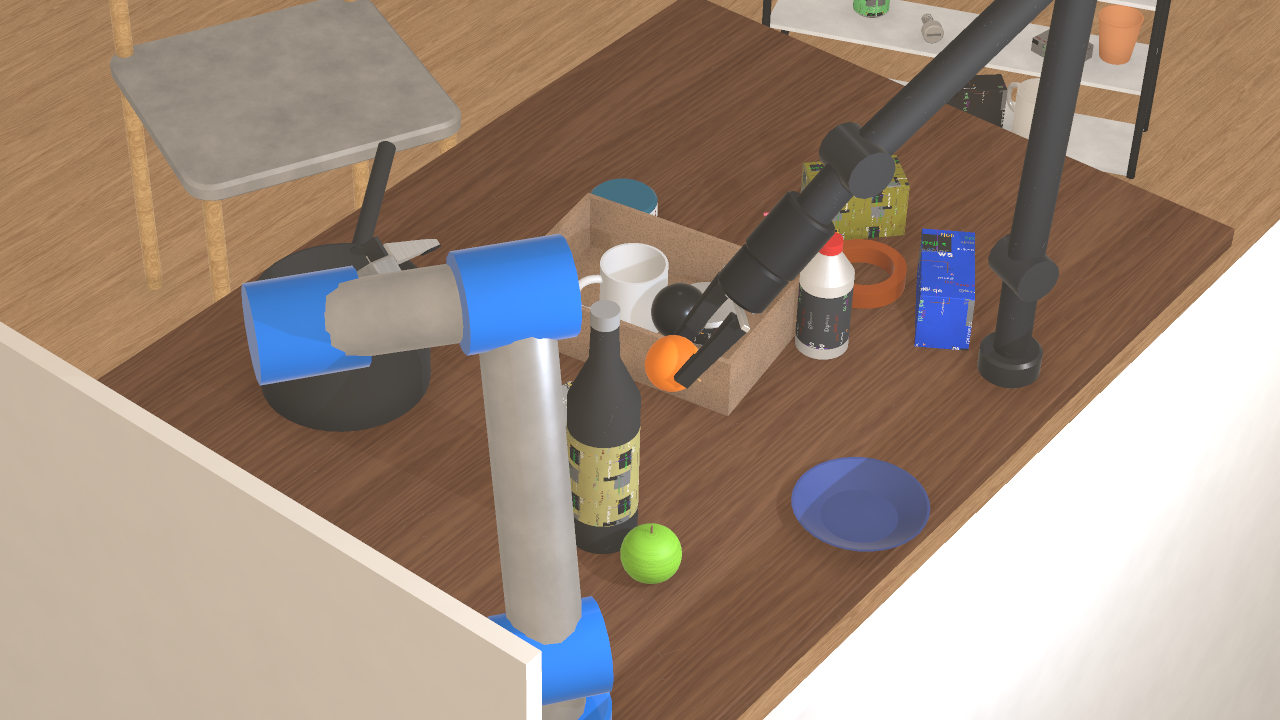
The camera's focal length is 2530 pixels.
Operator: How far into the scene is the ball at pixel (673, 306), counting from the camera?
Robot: ~2.87 metres
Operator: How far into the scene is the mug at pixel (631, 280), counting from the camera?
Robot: ~3.00 metres
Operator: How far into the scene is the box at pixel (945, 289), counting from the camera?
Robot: ~2.92 metres
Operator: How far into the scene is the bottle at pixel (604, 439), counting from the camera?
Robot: ~2.58 metres
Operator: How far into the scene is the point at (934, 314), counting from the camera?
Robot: ~2.92 metres
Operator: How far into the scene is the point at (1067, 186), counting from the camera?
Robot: ~3.21 metres
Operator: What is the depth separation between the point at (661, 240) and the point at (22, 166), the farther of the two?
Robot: ~1.48 metres
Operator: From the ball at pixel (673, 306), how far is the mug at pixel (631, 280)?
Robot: ~0.14 metres
